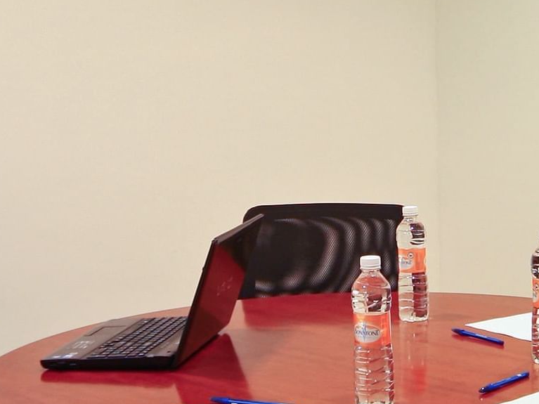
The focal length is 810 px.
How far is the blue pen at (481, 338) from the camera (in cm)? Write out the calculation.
Edges: (452, 330), (504, 343)
Actual span parallel to the image plane ≈ 11.3 cm
Apparent span = √((504 - 452)² + (343 - 330)²) = 54 px
Distance from the camera = focal length · actual span / apparent span = 810 · 11.3 / 54 = 169.5 cm
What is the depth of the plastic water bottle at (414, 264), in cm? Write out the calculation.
Edges: (410, 205), (414, 322)
Actual span parallel to the image plane ≈ 27.6 cm
Apparent span = √((414 - 410)² + (322 - 205)²) = 117 px
Distance from the camera = focal length · actual span / apparent span = 810 · 27.6 / 117 = 191.1 cm
